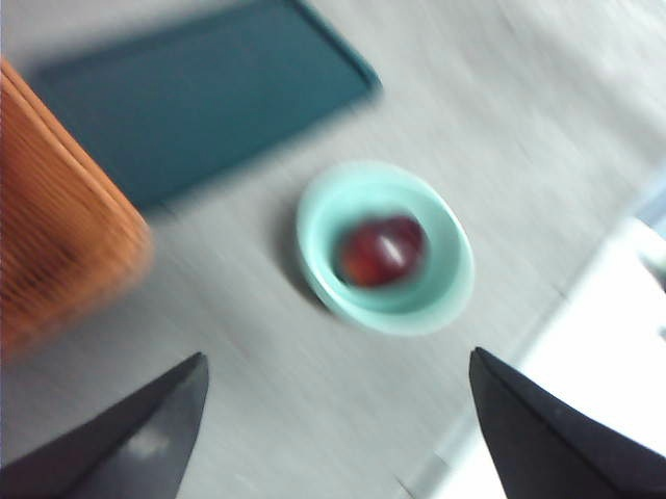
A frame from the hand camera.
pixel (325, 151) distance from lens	15.8 inches
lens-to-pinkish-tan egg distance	Pinkish-tan egg not visible
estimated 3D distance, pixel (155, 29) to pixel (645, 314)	19.8 inches
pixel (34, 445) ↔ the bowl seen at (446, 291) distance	10.1 inches
